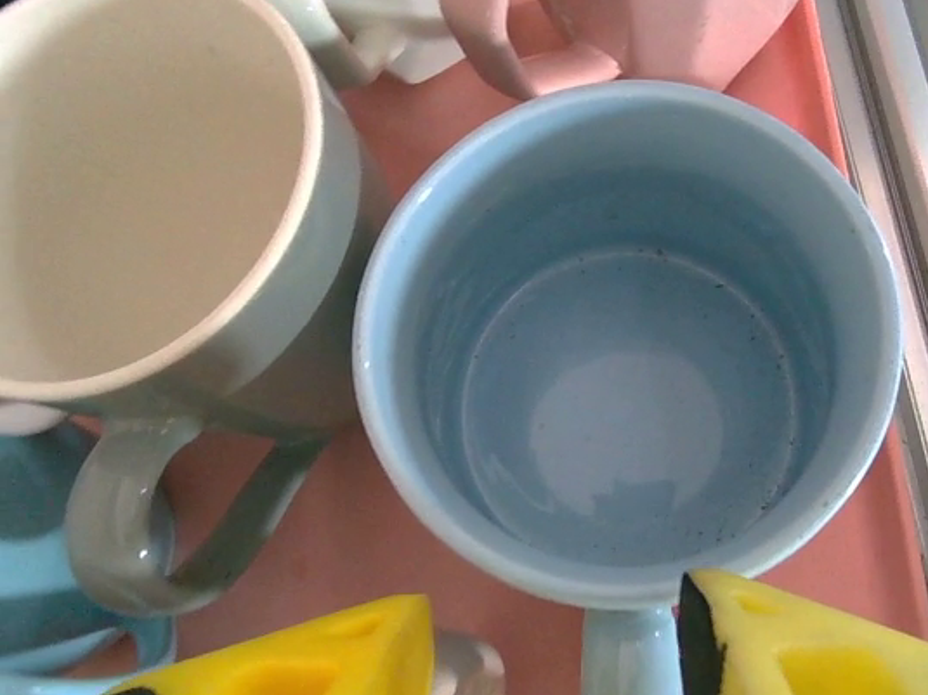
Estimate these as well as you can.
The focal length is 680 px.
Looking at the light blue mug at pixel x=632, y=354, you'd find the gripper off to the left in this shot.
With the beige-lined mug at pixel x=146, y=181 as the reference, the light blue mug at pixel x=632, y=354 lies to the right in the picture.
the on-screen vertical direction for getting the beige-lined mug at pixel x=146, y=181 to the light blue mug at pixel x=632, y=354 is down
